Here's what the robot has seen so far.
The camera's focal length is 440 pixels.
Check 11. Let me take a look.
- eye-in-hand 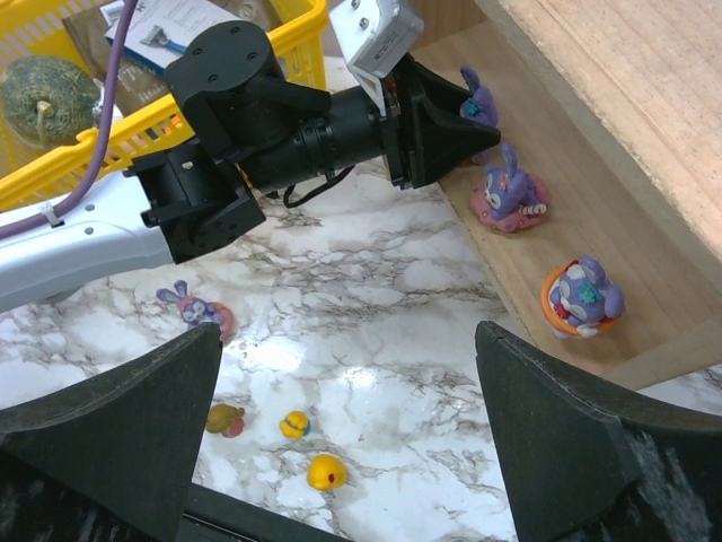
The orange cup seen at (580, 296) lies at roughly 11.0 in from the camera.
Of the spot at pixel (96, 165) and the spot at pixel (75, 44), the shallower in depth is the spot at pixel (96, 165).
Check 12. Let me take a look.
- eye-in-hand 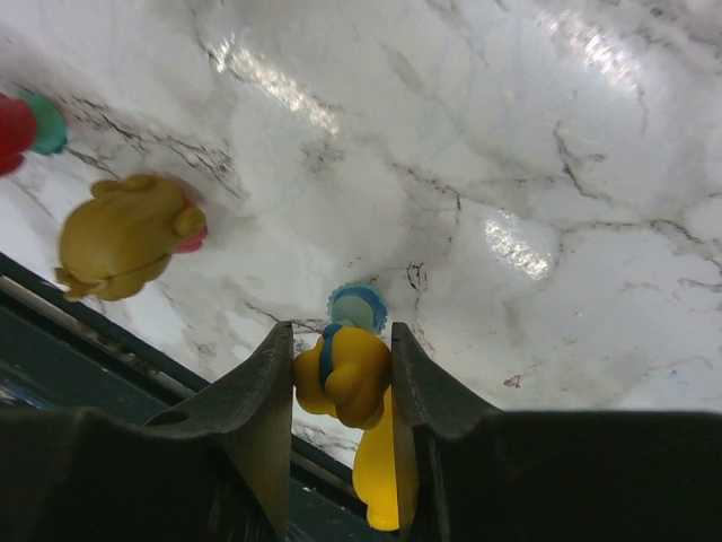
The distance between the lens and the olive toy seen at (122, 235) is 5.8 in.
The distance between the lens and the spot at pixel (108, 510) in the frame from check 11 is 3.3 in.
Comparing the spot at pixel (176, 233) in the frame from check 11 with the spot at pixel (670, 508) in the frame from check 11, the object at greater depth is the spot at pixel (176, 233) in the frame from check 11.
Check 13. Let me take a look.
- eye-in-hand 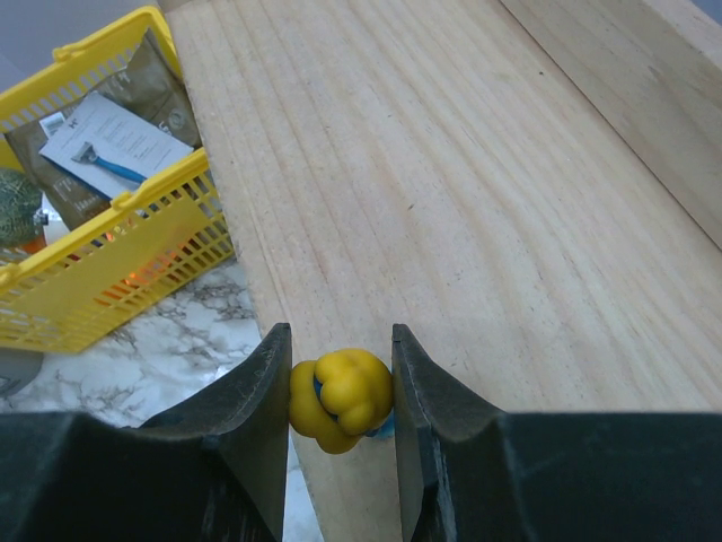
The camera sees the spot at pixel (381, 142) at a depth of 8.8 in.
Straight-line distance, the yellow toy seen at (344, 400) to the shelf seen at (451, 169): 5.1 in.
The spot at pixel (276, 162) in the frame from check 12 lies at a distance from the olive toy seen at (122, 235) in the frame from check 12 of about 2.4 in.
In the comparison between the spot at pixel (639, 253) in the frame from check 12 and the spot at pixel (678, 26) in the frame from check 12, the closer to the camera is the spot at pixel (678, 26) in the frame from check 12.
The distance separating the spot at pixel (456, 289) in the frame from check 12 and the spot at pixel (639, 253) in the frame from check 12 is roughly 2.7 in.
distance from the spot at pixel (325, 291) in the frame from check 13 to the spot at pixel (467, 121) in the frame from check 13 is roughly 4.3 in
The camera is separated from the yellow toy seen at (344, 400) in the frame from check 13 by 4.7 in.
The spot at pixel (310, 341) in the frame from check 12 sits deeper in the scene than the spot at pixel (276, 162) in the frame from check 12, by 1.6 in.
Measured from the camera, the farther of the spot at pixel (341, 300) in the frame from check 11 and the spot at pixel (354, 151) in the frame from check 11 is the spot at pixel (341, 300) in the frame from check 11.
